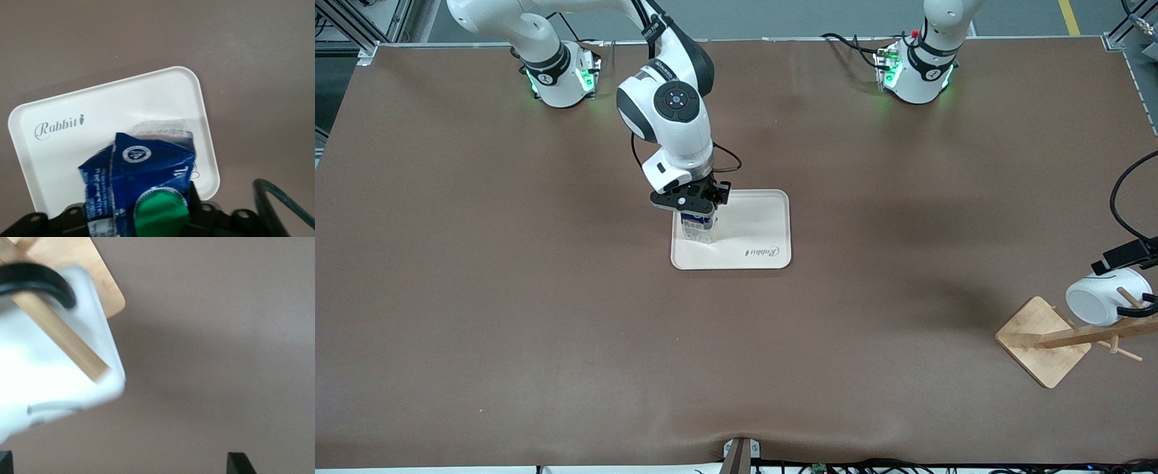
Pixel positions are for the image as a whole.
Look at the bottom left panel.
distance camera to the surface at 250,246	0.512 metres
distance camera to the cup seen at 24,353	0.183 metres
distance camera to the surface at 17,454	0.489 metres
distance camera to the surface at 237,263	0.512 metres
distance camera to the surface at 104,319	0.197 metres
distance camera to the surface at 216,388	0.529 metres
